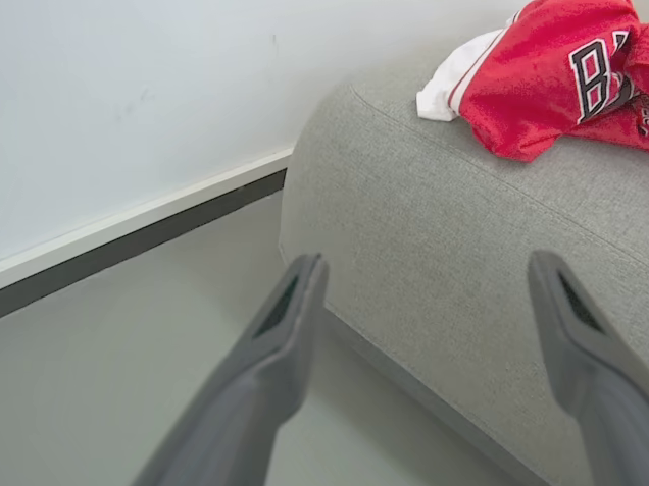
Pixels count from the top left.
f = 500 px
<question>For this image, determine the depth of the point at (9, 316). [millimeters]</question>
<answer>618mm</answer>
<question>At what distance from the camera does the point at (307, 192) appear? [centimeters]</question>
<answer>48.3cm</answer>
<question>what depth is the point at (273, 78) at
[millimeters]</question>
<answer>700mm</answer>
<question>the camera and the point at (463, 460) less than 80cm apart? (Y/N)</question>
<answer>Y</answer>
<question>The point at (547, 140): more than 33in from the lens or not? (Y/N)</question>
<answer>N</answer>
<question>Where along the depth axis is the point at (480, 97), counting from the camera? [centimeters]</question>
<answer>35.2cm</answer>
